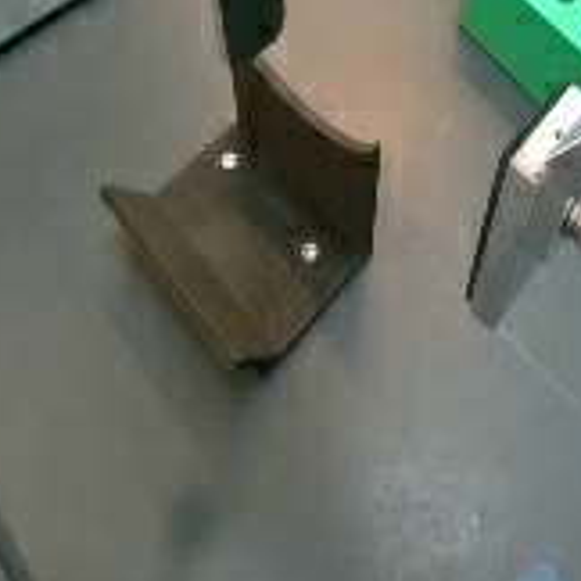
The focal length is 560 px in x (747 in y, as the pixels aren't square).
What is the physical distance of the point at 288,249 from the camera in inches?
13.35

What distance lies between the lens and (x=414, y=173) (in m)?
0.365

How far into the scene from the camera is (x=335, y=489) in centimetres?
28.7

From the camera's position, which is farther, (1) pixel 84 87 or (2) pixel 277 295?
(1) pixel 84 87

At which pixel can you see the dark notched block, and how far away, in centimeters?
(249, 238), 34.4 centimeters

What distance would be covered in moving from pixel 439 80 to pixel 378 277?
138mm

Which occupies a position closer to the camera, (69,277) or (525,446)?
(525,446)

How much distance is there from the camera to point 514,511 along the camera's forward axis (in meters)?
0.276

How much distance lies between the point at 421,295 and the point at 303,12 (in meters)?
0.210

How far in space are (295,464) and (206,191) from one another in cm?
14.4

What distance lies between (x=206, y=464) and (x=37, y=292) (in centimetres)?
13.6

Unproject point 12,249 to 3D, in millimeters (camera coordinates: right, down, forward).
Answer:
(-172, -20, 360)

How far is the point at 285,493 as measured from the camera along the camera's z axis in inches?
11.36

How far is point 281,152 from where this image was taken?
1.151 feet

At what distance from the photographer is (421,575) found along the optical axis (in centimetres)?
26.8

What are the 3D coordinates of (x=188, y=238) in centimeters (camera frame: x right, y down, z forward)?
(-6.2, -2.4, 34.7)

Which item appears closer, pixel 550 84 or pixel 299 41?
pixel 550 84

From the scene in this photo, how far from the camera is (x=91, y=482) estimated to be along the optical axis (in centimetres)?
29.8
